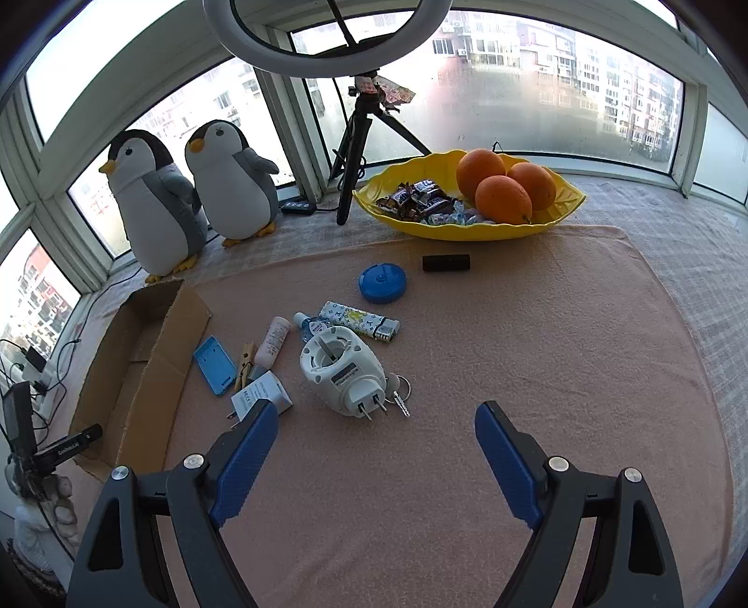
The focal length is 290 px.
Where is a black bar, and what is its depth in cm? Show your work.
Location: (445, 262)
Endpoints: (422, 264), (470, 262)
Size in pixels = √((470 − 422)² + (264 − 262)²) = 48 px
Physical size ≈ 5.2 cm
Depth = focal length × physical size ÷ size in pixels = 290 × 5.2 ÷ 48 = 31.4 cm
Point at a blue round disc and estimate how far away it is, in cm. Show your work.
Location: (382, 283)
Endpoints: (359, 287), (406, 279)
Size in pixels = √((406 − 359)² + (287 − 279)²) = 48 px
Physical size ≈ 5.0 cm
Depth = focal length × physical size ÷ size in pixels = 290 × 5.0 ÷ 48 = 30.2 cm
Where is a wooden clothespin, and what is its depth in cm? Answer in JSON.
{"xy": [246, 363], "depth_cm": 26.9}
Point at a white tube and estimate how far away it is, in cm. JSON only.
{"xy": [274, 339], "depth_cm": 27.3}
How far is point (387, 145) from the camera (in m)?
0.43
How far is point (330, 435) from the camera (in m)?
0.22
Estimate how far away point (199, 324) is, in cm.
31.5
